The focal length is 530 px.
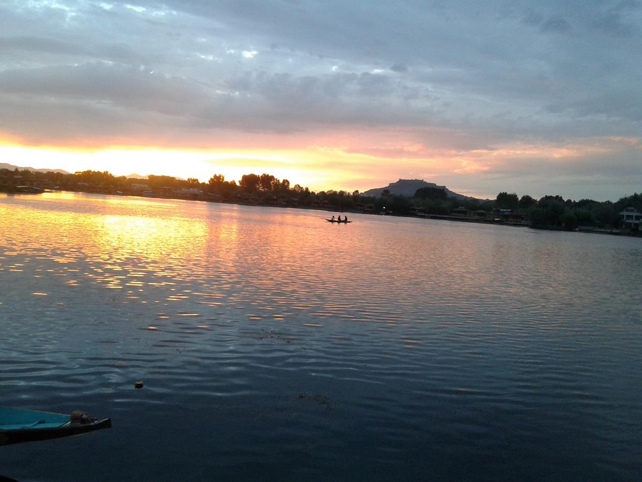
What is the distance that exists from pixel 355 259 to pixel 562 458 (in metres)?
26.0

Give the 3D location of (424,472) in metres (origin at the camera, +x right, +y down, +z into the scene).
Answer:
(1.49, 3.33, 7.67)

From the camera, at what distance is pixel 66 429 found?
7.14 meters

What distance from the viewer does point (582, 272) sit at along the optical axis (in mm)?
37281

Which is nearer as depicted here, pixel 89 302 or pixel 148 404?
pixel 148 404

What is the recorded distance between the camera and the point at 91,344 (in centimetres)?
1198

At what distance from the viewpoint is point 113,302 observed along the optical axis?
53.7 ft

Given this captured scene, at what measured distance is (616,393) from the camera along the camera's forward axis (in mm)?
11477

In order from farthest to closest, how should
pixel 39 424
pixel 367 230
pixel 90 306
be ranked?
pixel 367 230 > pixel 90 306 > pixel 39 424

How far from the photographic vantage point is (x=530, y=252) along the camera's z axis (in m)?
54.6

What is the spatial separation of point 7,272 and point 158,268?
6149 millimetres

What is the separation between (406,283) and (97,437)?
1891cm

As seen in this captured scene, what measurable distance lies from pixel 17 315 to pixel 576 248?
68.1 metres

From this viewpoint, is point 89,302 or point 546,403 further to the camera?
point 89,302

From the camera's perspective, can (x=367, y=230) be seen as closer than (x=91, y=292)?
No

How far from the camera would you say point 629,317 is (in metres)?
20.6

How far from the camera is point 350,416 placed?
30.2ft

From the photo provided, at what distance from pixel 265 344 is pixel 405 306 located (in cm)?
762

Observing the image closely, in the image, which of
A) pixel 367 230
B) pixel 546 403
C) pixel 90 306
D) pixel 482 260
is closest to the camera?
pixel 546 403

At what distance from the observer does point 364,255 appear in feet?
124

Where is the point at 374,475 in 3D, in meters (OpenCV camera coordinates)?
(0.75, 3.29, 7.47)

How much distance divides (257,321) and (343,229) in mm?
61421

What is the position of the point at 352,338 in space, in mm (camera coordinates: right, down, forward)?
(852, 2598, 14266)
